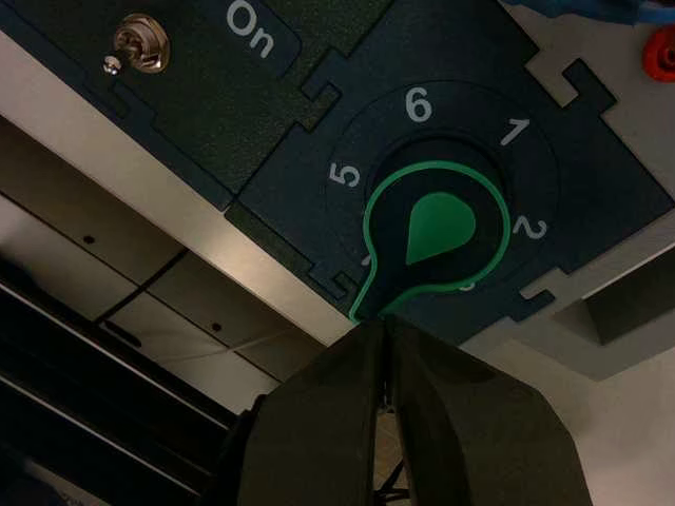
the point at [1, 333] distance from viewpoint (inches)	12.3
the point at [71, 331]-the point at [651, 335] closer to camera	point at [651, 335]
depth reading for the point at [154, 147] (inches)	6.4
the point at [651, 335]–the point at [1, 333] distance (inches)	14.8
